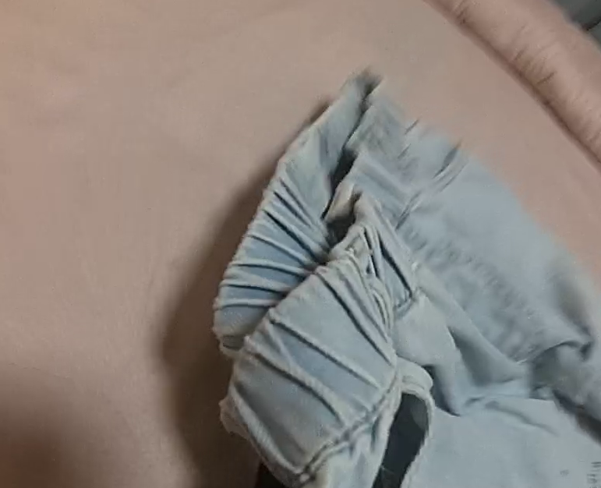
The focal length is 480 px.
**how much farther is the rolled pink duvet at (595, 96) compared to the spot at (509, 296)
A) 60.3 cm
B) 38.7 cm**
B) 38.7 cm

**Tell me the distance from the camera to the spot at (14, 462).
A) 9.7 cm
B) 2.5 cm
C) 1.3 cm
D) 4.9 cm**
A) 9.7 cm

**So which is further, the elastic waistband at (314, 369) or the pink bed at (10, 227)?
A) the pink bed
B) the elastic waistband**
A) the pink bed

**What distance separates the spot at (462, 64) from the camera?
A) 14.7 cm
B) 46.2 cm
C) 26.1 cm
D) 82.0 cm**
B) 46.2 cm

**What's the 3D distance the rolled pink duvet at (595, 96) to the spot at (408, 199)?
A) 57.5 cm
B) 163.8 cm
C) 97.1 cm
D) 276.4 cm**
A) 57.5 cm

